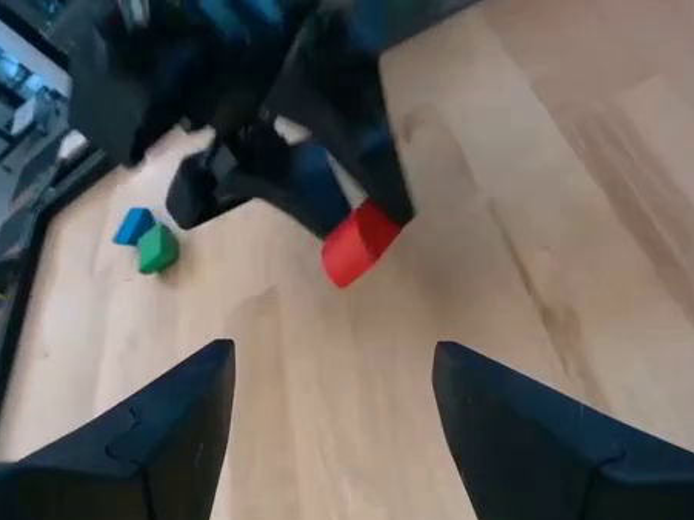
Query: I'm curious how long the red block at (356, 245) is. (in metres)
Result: Approx. 0.034 metres.
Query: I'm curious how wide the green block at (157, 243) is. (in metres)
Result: Approx. 0.038 metres.
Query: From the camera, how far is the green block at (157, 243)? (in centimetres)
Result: Approx. 41.9 centimetres.
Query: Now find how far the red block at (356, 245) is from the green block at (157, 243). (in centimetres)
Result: Approx. 25.8 centimetres.
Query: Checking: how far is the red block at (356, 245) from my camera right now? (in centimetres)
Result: Approx. 20.3 centimetres.
